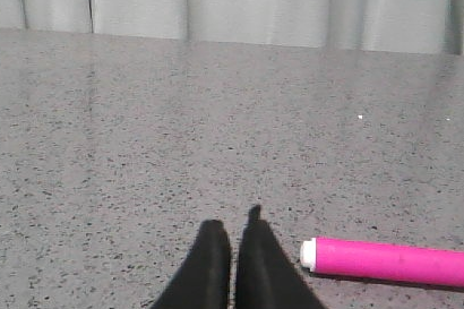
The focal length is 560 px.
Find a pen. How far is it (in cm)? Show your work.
Position in the image: (446, 265)
Opposite edges: (448, 286), (451, 250)
Size in the image = √((451 − 448)² + (286 − 250)²) = 36 px
True size ≈ 1.6 cm
Depth = focal length × true size / size in the image = 560 × 1.6 / 36 = 24.9 cm
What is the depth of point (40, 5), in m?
0.619
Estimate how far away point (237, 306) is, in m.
0.107
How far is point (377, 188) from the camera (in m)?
0.338
